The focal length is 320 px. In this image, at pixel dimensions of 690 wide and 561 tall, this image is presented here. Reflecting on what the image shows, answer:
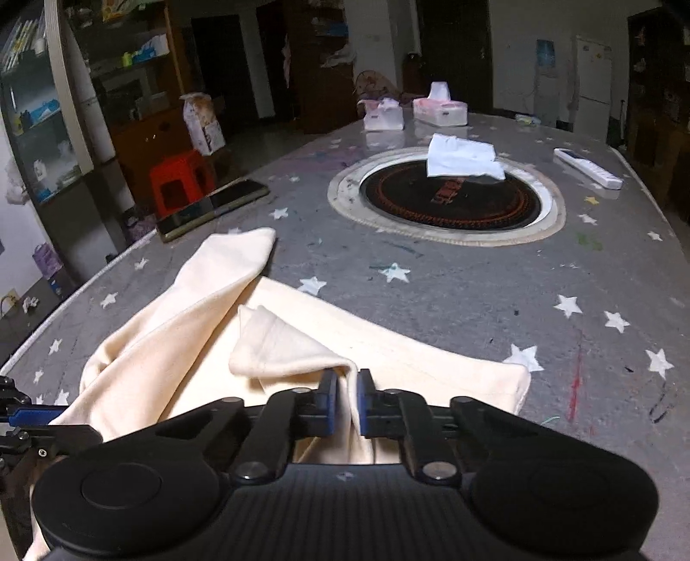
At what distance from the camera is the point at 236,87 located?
3.768m

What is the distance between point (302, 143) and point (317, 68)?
39.05 inches

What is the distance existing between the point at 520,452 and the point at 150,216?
77.04 inches

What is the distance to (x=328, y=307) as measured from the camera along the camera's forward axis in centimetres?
22.4

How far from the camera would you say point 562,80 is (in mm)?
2749

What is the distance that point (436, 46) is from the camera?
3.331 meters

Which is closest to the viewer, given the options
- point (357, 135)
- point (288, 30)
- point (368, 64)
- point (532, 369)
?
point (532, 369)

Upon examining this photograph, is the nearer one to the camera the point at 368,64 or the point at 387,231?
the point at 387,231

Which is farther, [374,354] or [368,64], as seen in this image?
[368,64]

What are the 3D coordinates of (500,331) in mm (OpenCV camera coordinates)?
(105, 22, 198)

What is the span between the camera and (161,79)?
1665 millimetres

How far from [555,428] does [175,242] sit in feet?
1.376

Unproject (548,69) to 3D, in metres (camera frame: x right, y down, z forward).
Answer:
(2.712, -3.043, 2.767)

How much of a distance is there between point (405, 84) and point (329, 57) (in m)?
1.080

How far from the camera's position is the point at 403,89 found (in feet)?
11.481

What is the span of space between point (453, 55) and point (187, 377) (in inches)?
194.53

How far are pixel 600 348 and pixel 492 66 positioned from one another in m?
4.830

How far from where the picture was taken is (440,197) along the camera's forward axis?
14.24 inches

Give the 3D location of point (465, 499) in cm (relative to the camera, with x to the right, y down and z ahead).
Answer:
(2.3, 3.8, 4.8)

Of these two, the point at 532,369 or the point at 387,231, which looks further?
the point at 387,231

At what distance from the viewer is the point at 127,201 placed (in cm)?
154.2

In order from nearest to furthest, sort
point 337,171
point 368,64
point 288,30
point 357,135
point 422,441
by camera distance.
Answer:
point 422,441 < point 337,171 < point 357,135 < point 288,30 < point 368,64

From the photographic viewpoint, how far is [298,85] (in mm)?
3178
